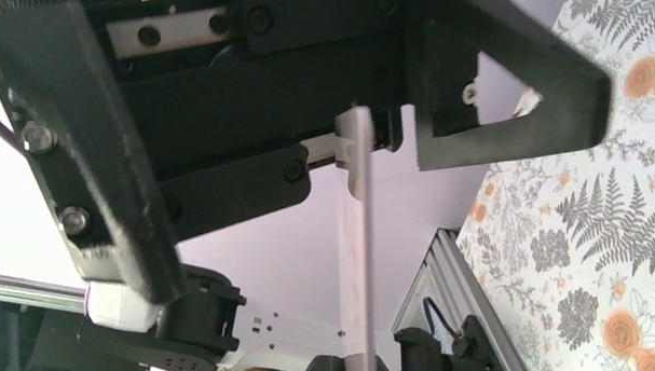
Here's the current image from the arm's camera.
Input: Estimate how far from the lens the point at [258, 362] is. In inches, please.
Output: 18.2 inches.
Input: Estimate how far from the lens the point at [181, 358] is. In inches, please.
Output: 16.9 inches.
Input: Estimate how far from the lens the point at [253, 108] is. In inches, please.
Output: 5.6 inches.
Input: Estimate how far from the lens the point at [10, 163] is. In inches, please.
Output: 28.6 inches.
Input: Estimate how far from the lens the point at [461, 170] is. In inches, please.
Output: 30.8 inches.
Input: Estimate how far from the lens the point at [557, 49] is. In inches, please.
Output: 3.8 inches.
